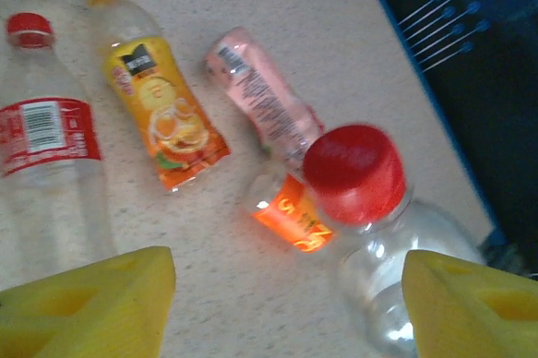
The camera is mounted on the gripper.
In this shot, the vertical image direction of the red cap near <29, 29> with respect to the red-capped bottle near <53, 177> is up.
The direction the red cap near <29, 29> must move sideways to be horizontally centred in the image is right.
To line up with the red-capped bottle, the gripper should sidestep left.
